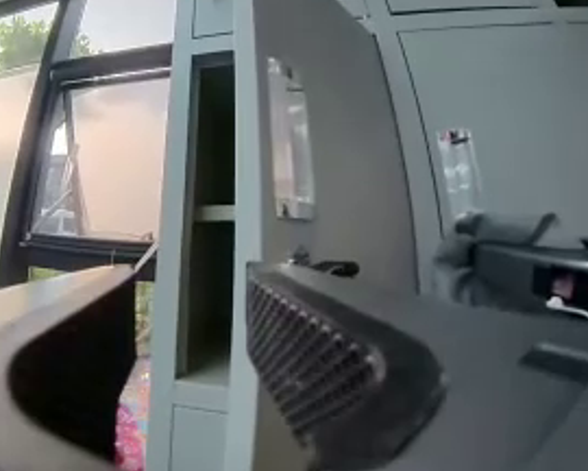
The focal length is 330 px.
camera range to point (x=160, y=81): 51.5 in
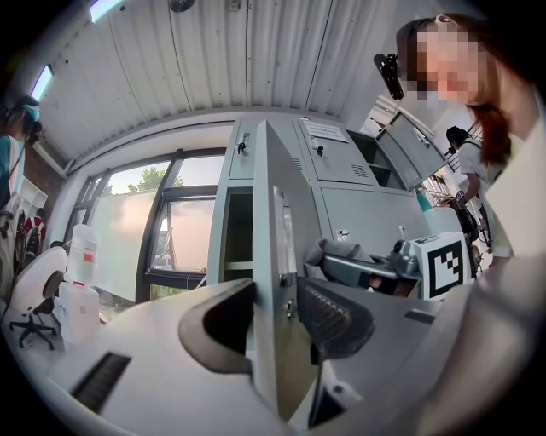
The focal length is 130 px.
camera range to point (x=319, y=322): 2.6 in
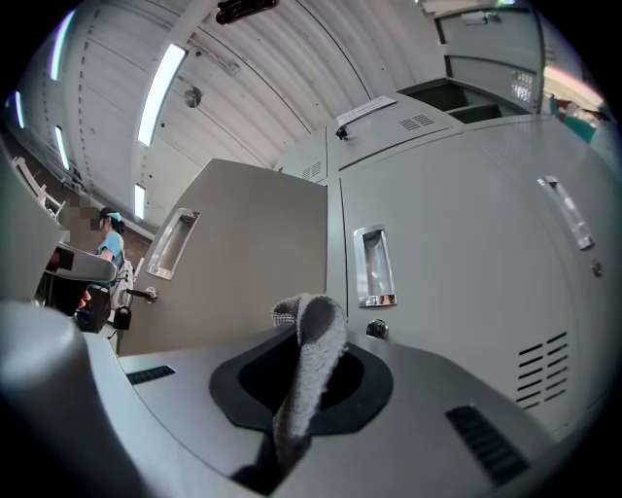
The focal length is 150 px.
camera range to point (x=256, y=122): 50.4 in
